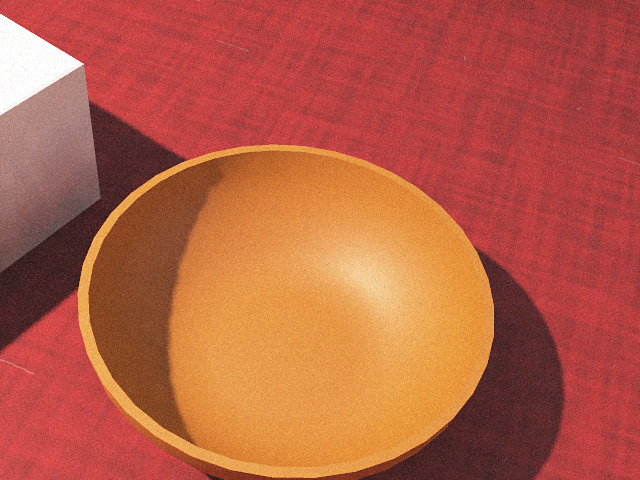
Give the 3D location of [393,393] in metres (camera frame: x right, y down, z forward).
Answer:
(0.024, 0.049, 0.283)

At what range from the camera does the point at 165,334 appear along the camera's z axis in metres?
0.29

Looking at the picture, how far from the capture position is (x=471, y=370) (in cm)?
25.6

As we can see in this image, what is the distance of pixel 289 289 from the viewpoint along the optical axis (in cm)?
31.1

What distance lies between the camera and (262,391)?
0.927 ft

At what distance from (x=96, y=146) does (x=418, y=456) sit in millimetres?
178

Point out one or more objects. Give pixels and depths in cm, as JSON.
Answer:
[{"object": "bowl", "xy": [285, 314], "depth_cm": 30.4}]

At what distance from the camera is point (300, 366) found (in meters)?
0.29

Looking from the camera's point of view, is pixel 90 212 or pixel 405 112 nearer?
pixel 90 212

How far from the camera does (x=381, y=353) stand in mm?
297

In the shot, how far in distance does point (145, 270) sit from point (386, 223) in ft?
0.28

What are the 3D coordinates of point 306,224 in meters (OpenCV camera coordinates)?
(-0.005, -0.006, 0.317)

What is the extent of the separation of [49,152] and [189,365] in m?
0.09

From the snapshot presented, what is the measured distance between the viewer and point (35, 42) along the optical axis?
29.1 centimetres

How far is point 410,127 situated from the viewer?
15.01 inches

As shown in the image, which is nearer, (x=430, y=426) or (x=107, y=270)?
(x=430, y=426)

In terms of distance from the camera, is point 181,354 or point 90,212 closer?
point 181,354

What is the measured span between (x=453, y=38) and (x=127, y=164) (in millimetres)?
176
